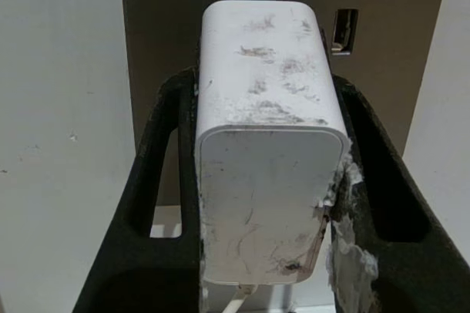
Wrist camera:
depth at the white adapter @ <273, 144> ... 85 mm
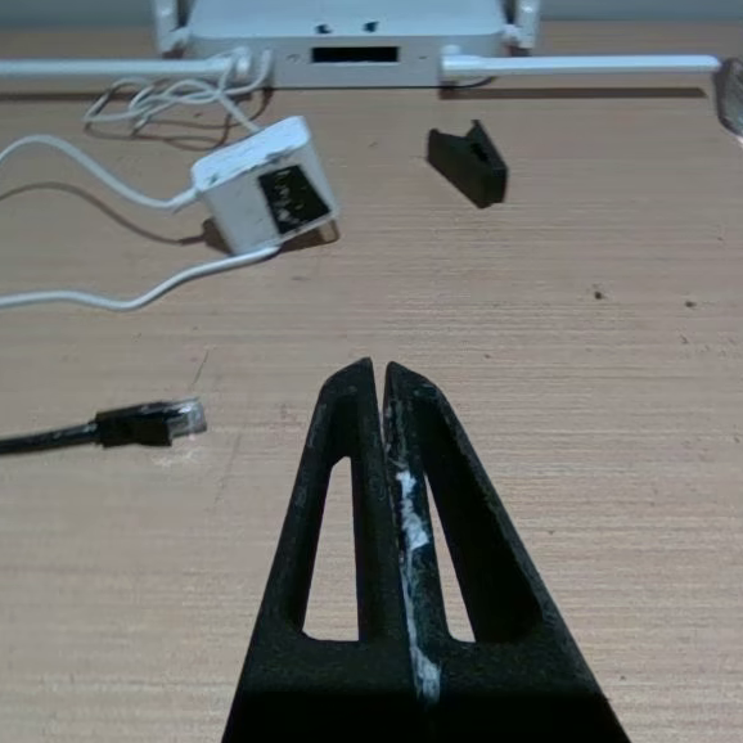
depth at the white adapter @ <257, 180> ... 393 mm
